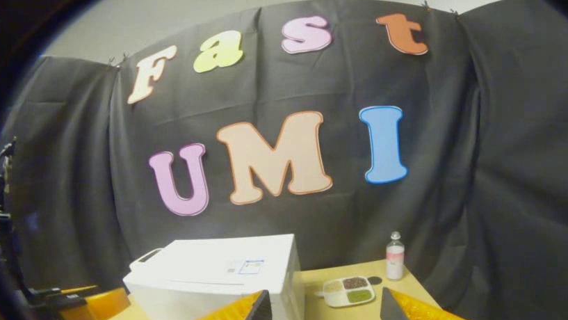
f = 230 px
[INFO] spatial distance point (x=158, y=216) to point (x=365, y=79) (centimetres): 104.7
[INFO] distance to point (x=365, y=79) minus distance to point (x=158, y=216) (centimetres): -14.2
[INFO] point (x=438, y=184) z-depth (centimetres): 68.6
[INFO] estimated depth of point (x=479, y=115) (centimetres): 62.8
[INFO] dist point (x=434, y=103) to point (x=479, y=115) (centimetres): 21.9
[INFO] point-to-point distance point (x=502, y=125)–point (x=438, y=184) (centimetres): 38.7
